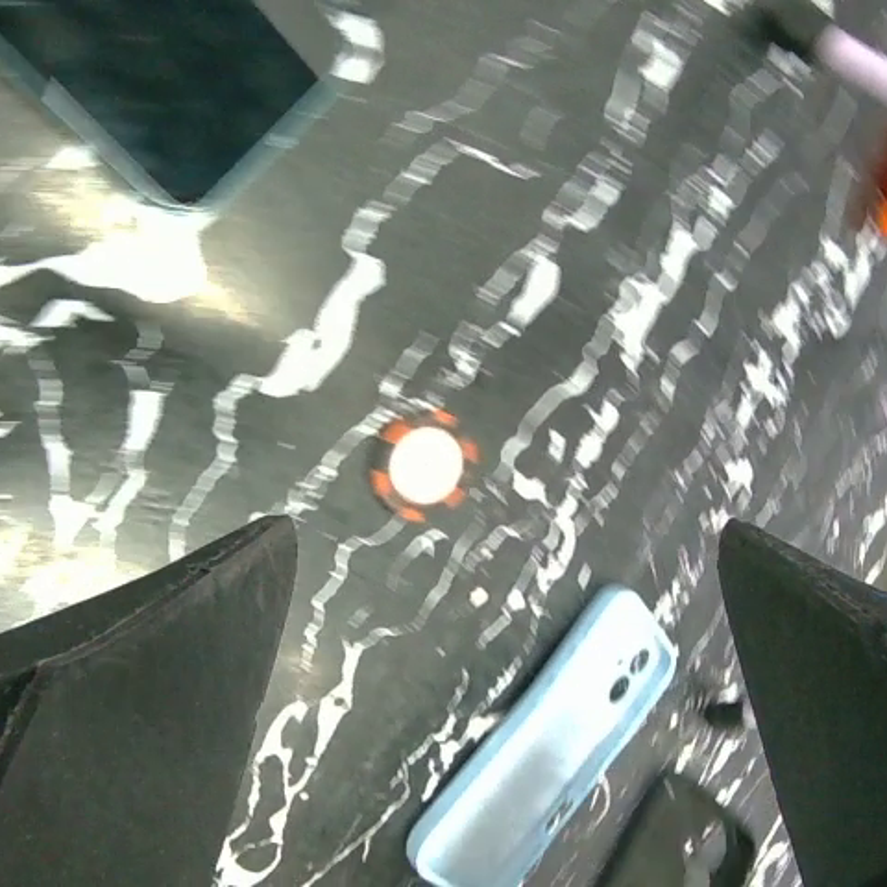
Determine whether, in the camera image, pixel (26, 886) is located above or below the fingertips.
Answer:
Below.
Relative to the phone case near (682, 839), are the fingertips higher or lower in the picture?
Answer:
Higher.
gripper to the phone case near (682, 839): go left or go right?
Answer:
Right.
